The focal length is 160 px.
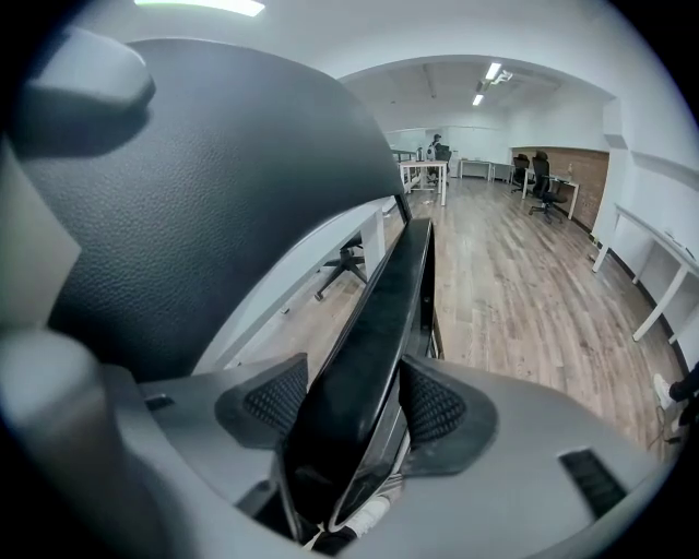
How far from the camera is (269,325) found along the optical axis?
1.13m

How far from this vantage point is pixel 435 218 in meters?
2.23
